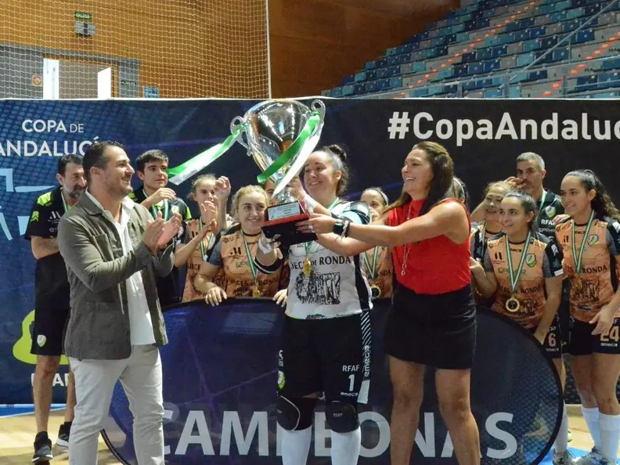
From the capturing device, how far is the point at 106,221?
10.4 ft

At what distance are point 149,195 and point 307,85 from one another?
38.5 feet

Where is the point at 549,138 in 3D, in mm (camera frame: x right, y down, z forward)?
(1756, -694, 5628)

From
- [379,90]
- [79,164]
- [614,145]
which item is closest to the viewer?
[79,164]

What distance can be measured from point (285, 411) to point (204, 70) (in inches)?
410

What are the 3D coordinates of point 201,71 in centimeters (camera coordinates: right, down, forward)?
(-185, -275, 1294)

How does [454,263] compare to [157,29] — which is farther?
[157,29]

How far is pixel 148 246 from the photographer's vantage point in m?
2.98

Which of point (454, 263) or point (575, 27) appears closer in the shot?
point (454, 263)

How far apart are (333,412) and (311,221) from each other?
37.3 inches

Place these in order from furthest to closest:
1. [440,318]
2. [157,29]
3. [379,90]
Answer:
[379,90] > [157,29] > [440,318]

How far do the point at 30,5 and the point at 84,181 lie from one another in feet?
28.2

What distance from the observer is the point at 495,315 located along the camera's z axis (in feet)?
12.2

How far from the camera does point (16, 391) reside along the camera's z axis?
5691 mm

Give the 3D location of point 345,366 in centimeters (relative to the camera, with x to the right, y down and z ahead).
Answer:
(15, 57, 323)

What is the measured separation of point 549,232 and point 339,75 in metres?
12.7

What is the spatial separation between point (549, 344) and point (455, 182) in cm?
132

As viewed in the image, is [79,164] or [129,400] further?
[79,164]

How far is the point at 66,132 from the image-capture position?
5652 mm

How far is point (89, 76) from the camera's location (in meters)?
12.2

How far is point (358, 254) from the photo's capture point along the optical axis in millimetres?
3242

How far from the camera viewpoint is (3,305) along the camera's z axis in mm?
5651

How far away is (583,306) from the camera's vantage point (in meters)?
4.15
